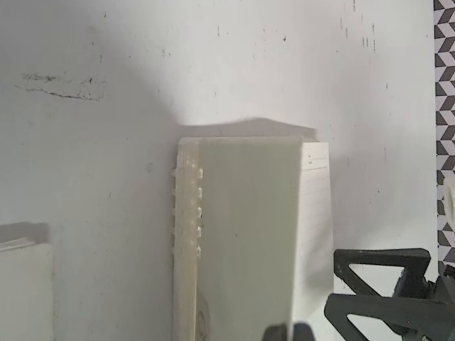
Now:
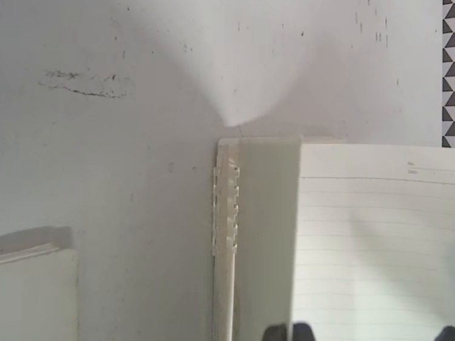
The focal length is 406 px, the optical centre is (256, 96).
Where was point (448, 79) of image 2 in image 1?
[442, 83]
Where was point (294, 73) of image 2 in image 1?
[277, 77]
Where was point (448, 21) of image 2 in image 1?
[440, 26]
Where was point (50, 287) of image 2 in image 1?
[27, 279]
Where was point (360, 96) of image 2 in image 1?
[347, 100]
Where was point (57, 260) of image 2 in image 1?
[34, 254]
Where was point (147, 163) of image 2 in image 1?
[125, 163]
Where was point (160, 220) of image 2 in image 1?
[139, 218]
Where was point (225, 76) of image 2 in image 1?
[204, 80]
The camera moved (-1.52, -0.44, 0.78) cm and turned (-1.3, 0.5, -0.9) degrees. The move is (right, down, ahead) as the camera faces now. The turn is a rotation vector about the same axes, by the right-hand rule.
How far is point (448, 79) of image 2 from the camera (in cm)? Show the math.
Same point in image 1: (442, 83)
Lens distortion: small
Corrected for the turn = (442, 83) rotated by (1.3, -0.5, 0.9) degrees = (438, 77)
Shift in x = 438 − 448 = -10 px
Pixels from centre = 438 − 256 = 182 px
Depth = (focal length × move right − pixels from centre × move ahead) / shift = (406 × (-1.52) − 182 × 0.78) / (-10) = (-617.12 − 141.96) / (-10) = -759.08 / (-10) = 75.9 cm
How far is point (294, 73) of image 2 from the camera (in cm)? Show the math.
Same point in image 1: (277, 77)
Lens distortion: small
Corrected for the turn = (277, 77) rotated by (1.3, -0.5, 0.9) degrees = (274, 68)
Shift in x = 274 − 294 = -20 px
Pixels from centre = 274 − 256 = 18 px
Depth = (focal length × move right − pixels from centre × move ahead) / shift = (406 × (-1.52) − 18 × 0.78) / (-20) = (-617.12 − 14.04) / (-20) = -631.16 / (-20) = 31.6 cm
